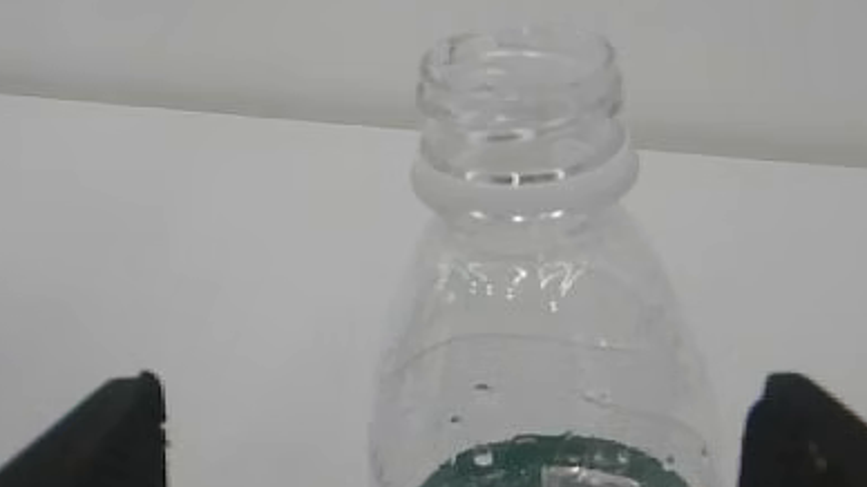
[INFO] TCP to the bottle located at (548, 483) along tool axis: 0.050 metres
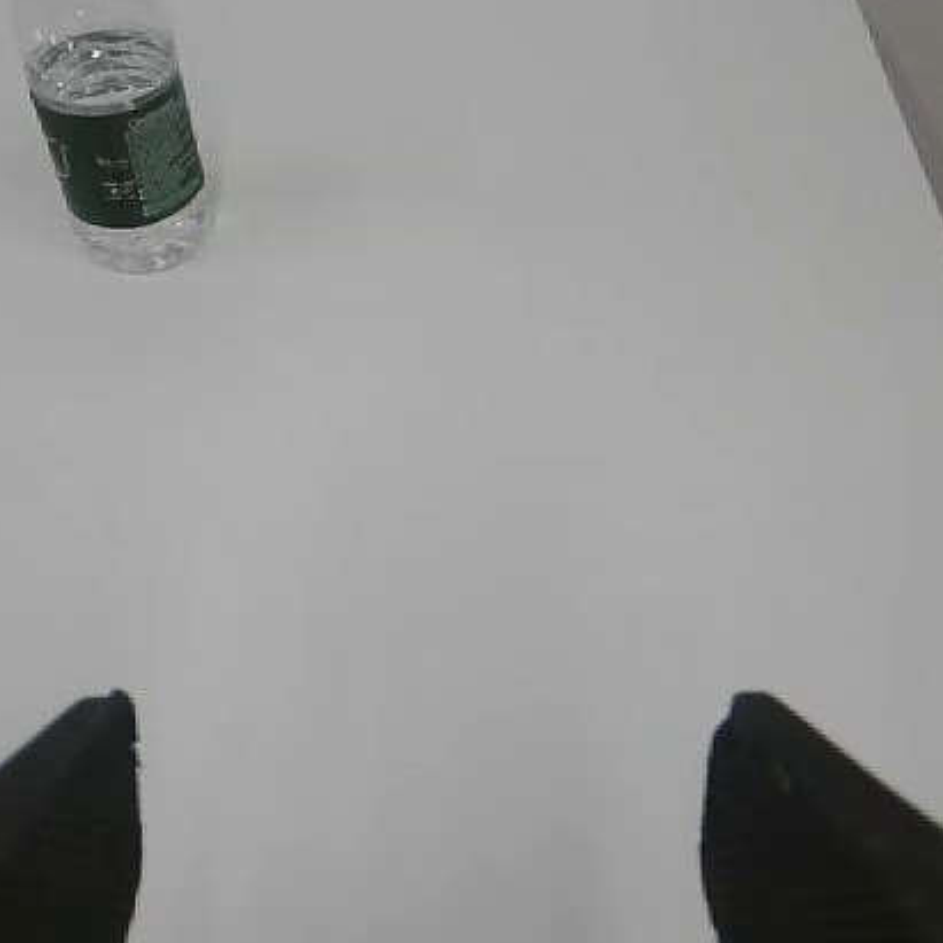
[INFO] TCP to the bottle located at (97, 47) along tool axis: 0.365 metres
